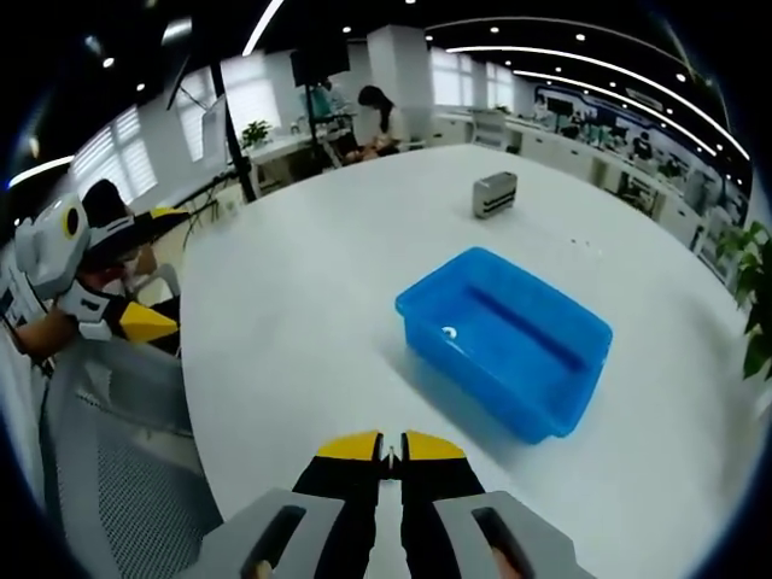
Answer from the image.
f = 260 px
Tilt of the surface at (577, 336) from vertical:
6°
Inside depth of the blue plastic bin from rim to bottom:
52 millimetres
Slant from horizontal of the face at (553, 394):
2°
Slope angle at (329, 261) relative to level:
0°
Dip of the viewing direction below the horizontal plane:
42°
